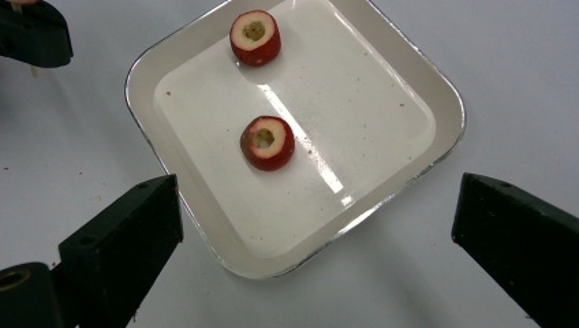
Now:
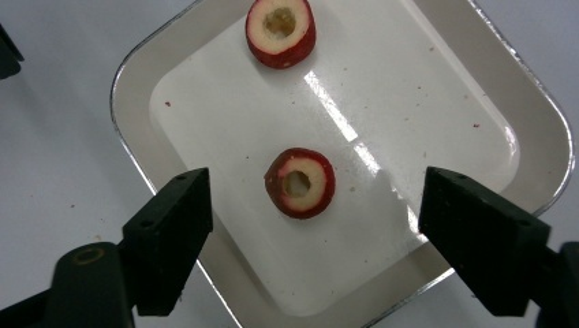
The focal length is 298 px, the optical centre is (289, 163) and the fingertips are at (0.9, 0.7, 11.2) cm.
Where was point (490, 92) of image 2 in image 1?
[410, 82]
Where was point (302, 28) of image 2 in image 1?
[269, 32]
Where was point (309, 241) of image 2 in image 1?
[274, 192]
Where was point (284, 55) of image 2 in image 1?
[257, 52]
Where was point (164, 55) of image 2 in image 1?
[169, 57]
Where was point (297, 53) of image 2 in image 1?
[266, 52]
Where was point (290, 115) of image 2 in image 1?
[261, 99]
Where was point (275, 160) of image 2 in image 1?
[248, 125]
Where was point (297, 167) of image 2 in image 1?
[263, 125]
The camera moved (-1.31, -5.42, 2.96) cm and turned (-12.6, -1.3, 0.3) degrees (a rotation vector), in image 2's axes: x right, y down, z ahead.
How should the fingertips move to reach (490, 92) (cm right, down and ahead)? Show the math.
Same point in image 1: (410, 82)
Lens distortion: small
Corrected for the turn = (410, 82) rotated by (12.6, 1.3, -0.3) degrees = (429, 4)
Parallax in y = 4 − 92 = -88 px
Pixels from centre = 4 − 163 = -159 px
Depth = (focal length × move down − pixels from centre × move ahead) / parallax = (298 × (-5.42) − (-159) × 2.96) / (-88) = (-1615.16 − (-470.64)) / (-88) = -1144.52 / (-88) = 13.0 cm
Right of the camera ≈ 8.9 cm
Down from the camera ≈ -3.2 cm
Offset = (right, down, depth) − fingertips = (8.9, -3.2, 13.0) − (0.9, 0.7, 11.2) = (8.0, -3.9, 1.8) cm
Would closing now pinch that exact spot? no
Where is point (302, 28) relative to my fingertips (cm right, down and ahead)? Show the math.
Same point in image 1: (269, 32)
Lens distortion: small
Corrected for the turn = (269, 32) rotated by (12.6, 1.3, -0.3) degrees = (273, -56)
Parallax in y = -56 − 28 = -84 px
Pixels from centre = -56 − 163 = -219 px
Depth = (focal length × move down − pixels from centre × move ahead) / parallax = (298 × (-5.42) − (-219) × 2.96) / (-84) = (-1615.16 − (-648.24)) / (-84) = -966.92 / (-84) = 11.5 cm
Right of the camera = (x − centre x) × depth / focal length = (302 − 289) × 11.5 / 298 = 0.5 cm
Down from the camera = (y − centre y) × depth / focal length = (28 − 163) × 11.5 / 298 = -5.2 cm
Offset = (right, down, depth) − fingertips = (0.5, -5.2, 11.5) − (0.9, 0.7, 11.2) = (-0.4, -5.9, 0.3) cm
Would closing now pinch that exact spot? no
